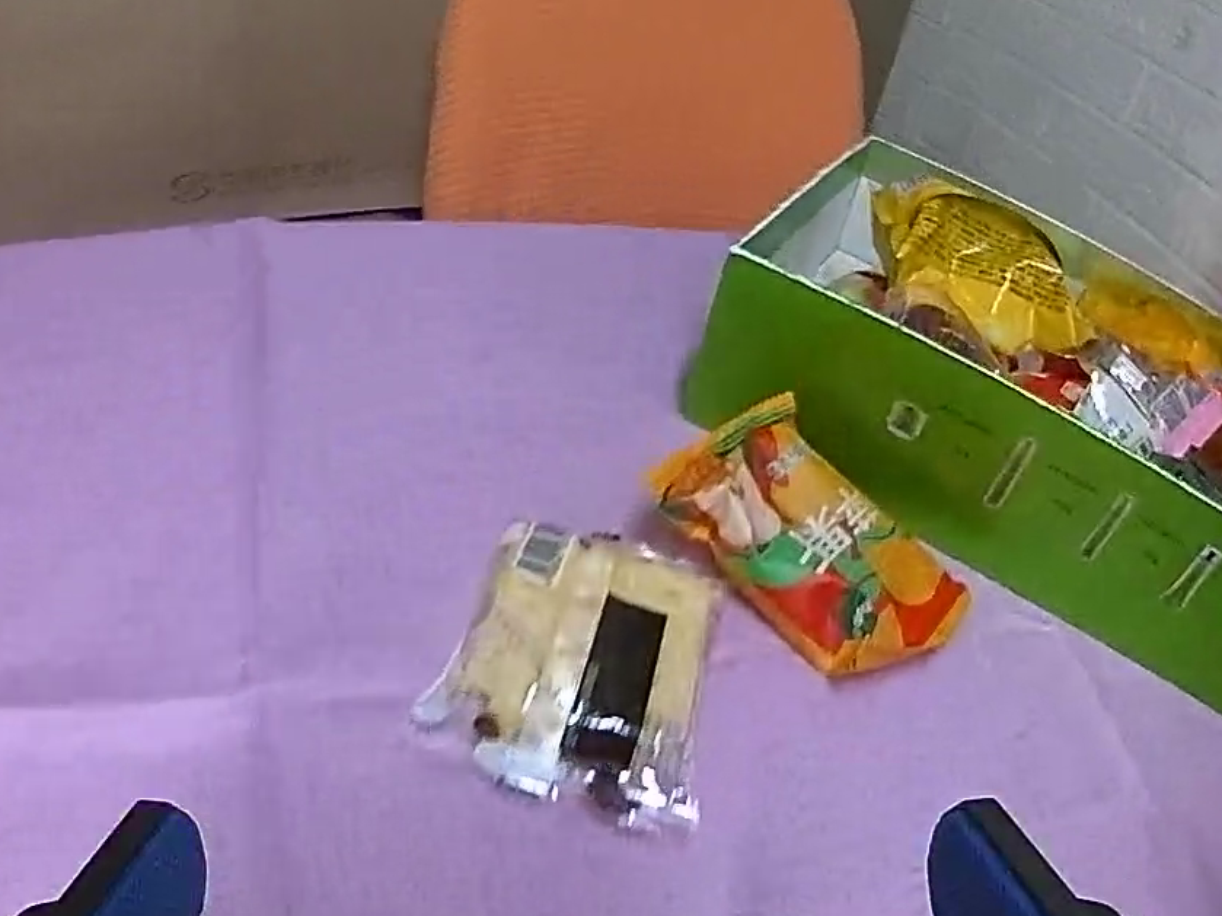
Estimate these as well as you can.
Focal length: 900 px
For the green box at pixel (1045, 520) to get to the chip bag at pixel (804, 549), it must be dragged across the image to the left.
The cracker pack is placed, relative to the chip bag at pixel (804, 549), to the left in this shot.
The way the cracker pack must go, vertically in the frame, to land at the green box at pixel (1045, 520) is up.
